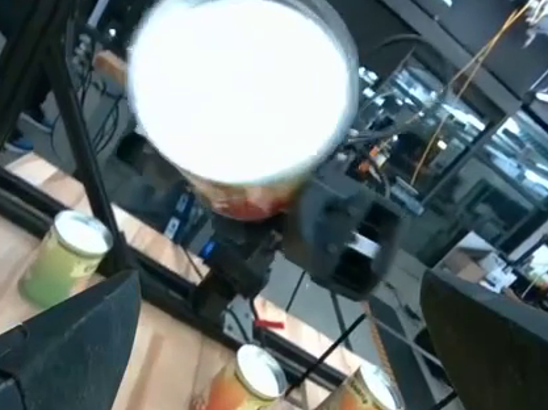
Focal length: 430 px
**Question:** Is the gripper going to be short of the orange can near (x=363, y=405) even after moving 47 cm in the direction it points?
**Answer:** No

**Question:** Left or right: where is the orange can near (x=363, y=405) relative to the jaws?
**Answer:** Right

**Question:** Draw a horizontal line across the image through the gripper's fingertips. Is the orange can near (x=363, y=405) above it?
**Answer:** No

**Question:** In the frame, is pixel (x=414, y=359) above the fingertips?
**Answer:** No

